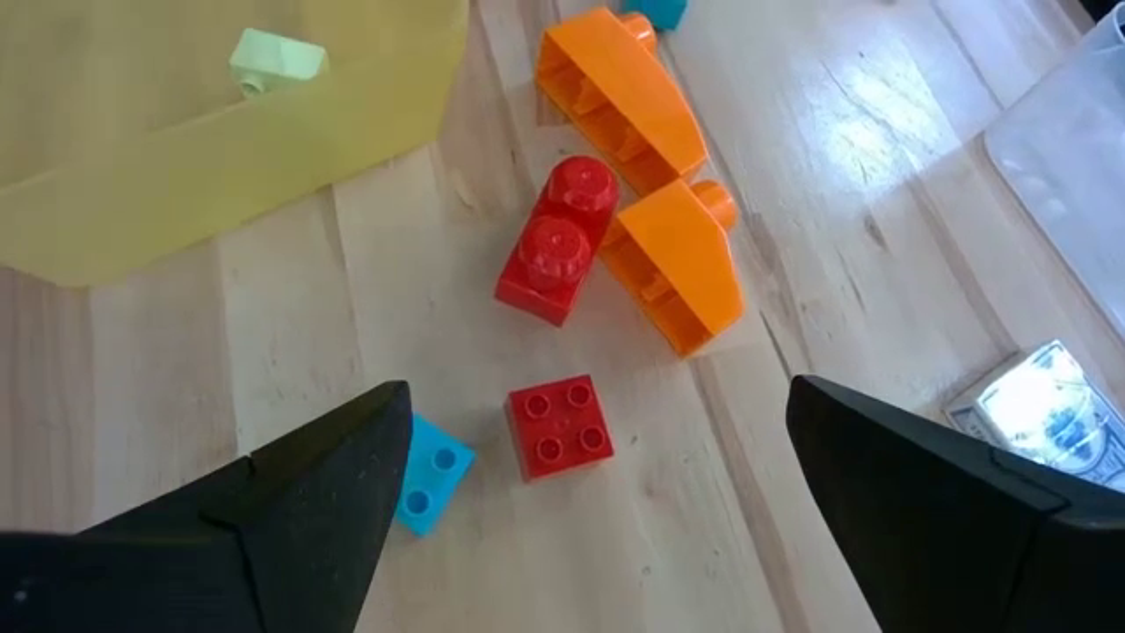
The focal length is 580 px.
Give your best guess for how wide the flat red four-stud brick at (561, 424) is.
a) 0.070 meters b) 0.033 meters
b
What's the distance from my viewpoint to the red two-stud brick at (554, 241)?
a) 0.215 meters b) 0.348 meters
a
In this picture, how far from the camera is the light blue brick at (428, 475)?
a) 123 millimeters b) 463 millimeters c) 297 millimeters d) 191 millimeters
d
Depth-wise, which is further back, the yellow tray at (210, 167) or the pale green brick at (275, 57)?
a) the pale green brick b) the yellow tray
a
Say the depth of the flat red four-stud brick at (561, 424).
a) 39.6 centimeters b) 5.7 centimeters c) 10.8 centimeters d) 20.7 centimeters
d
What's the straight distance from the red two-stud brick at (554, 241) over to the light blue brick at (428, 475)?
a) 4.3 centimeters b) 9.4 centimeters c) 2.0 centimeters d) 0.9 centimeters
b
